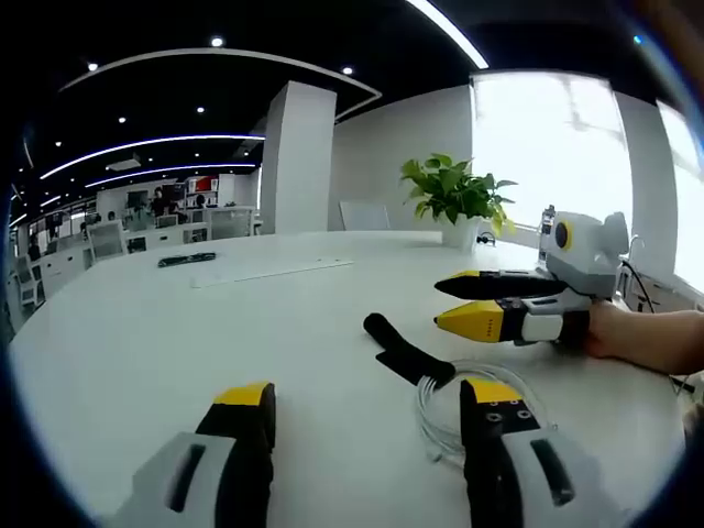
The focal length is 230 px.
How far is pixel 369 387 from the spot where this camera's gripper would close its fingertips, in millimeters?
23

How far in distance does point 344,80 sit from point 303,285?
312.5 cm

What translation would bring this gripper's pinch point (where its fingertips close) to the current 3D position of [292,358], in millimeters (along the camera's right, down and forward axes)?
(-50, 8, 36)

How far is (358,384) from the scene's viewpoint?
139mm

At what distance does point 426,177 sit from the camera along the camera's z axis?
2.519 ft

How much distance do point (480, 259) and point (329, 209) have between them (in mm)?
3659

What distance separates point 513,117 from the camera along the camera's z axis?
60.76 inches

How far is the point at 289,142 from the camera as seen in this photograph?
2.27 m

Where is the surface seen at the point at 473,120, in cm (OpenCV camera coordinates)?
(119.9, -171.7, 186.4)

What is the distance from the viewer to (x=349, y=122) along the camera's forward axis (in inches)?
130.44

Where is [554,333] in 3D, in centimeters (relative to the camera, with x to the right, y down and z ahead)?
(14.4, 4.1, 12.6)

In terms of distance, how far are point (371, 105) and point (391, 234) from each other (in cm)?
306.3

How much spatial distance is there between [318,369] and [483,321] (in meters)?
0.12

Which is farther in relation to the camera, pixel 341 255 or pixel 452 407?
pixel 341 255

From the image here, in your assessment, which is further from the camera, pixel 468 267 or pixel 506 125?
pixel 506 125

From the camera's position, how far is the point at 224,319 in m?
0.20

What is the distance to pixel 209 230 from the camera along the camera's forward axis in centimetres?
165.6

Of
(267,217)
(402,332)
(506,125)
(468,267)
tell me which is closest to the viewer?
(402,332)

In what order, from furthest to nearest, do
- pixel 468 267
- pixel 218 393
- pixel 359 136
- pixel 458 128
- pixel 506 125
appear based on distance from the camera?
pixel 359 136 > pixel 458 128 > pixel 506 125 > pixel 468 267 > pixel 218 393

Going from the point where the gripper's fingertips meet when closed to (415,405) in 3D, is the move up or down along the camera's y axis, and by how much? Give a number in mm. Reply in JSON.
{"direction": "down", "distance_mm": 24}

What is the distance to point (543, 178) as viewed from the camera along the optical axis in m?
1.52

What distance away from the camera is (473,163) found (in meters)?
2.06

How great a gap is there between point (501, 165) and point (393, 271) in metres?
2.25

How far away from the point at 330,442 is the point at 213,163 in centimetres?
663.8

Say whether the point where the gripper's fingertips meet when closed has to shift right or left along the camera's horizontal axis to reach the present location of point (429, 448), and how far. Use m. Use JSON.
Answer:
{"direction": "right", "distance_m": 0.036}

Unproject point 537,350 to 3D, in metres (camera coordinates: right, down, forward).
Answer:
(0.168, 0.069, 0.169)

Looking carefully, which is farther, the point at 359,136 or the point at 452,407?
the point at 359,136
